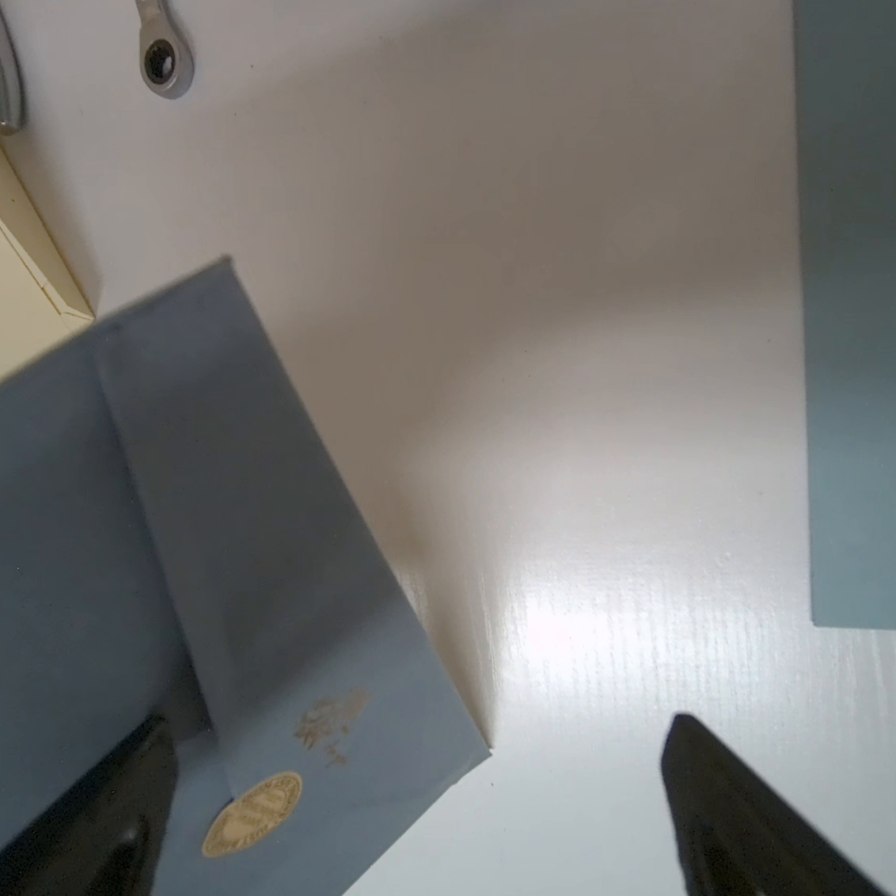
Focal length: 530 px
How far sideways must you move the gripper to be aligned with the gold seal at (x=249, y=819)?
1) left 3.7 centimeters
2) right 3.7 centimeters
1
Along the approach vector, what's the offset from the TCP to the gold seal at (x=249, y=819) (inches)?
0.4 inches
